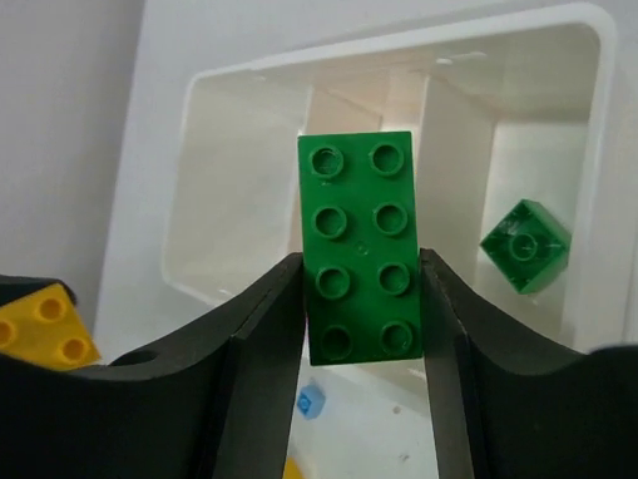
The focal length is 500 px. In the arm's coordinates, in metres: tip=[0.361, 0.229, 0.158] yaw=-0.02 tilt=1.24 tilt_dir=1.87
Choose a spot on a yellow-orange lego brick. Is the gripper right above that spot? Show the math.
Yellow-orange lego brick: at (39, 329)
Spot straight below the gripper: (362, 261)
Error right in the image ≈ -0.095 m
Error up in the image ≈ -0.020 m
Image right, in the arm's axes = (cos(yaw), sin(yaw)) = (cos(-0.02), sin(-0.02)) = (1.000, -0.020)
Image up, in the arm's axes = (-sin(yaw), cos(yaw)) = (0.020, 1.000)
Move = error right * image right + error up * image up = -0.095 * (1.000, -0.020) + (-0.020) * (0.020, 1.000) = (-0.095, -0.018) m
Target = tip + move = (0.361, 0.229) + (-0.095, -0.018) = (0.266, 0.211) m
Length of the move = sqrt((-0.095)^2 + (-0.018)^2) = 0.097 m
Lined up (within 0.02 m)? 0.097 >= 0.02, so no
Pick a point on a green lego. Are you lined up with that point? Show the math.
Green lego: at (356, 176)
Spot straight below the gripper: (362, 261)
Error right in the image ≈ 0.013 m
Error up in the image ≈ 0.021 m
Image right, in the arm's axes = (cos(yaw), sin(yaw)) = (cos(-0.02), sin(-0.02)) = (1.000, -0.020)
Image up, in the arm's axes = (-sin(yaw), cos(yaw)) = (0.020, 1.000)
Move = error right * image right + error up * image up = 0.013 * (1.000, -0.020) + 0.021 * (0.020, 1.000) = (0.013, 0.021) m
Target = tip + move = (0.361, 0.229) + (0.013, 0.021) = (0.374, 0.250) m
Length of the move = sqrt(0.013^2 + 0.021^2) = 0.025 m
Lined up (within 0.02 m)? 0.025 >= 0.02, so no
